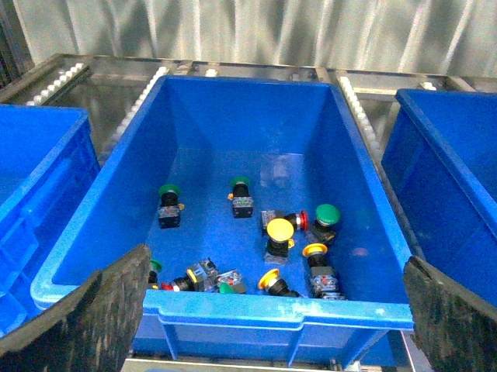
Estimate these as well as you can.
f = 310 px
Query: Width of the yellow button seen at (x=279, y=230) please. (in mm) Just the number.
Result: 41
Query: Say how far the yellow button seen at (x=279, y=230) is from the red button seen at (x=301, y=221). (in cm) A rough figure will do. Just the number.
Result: 10
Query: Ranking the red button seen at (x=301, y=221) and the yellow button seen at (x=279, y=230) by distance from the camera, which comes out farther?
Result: red button
